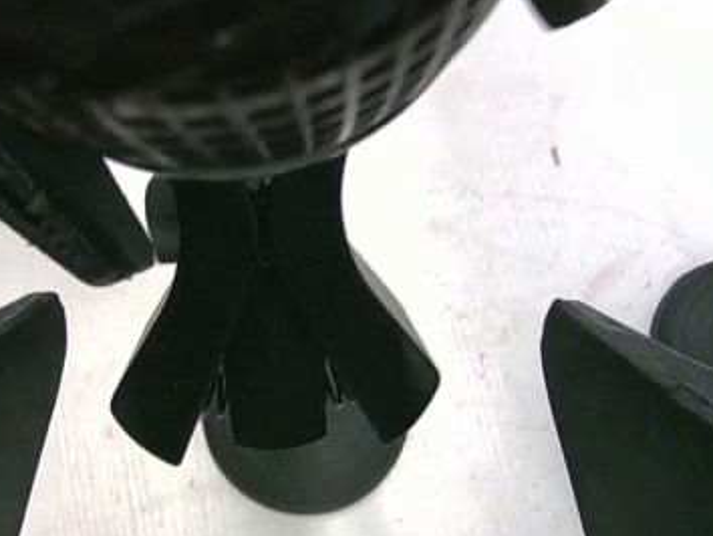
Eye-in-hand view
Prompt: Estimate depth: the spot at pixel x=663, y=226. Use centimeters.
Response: Roughly 46.1 centimeters from the viewpoint.

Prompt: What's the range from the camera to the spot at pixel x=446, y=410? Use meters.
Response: 0.431 meters or so.

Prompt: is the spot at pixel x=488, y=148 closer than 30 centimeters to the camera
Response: No.

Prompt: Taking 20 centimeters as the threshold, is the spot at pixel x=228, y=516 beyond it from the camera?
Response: Yes.

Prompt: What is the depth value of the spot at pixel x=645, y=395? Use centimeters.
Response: It's roughly 10.8 centimeters from the lens.

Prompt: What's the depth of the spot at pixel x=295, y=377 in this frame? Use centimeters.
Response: Estimated at 14.8 centimeters.

